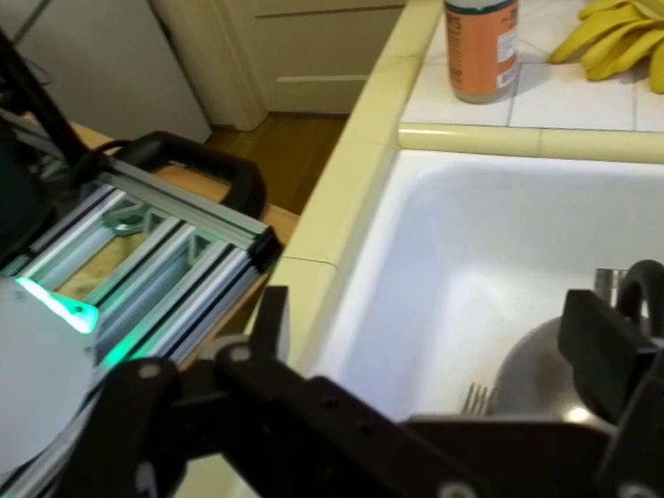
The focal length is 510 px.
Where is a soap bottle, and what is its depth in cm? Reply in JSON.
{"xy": [476, 66], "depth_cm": 48.4}
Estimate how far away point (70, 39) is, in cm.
153.0
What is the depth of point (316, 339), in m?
0.387
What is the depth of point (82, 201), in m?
0.570
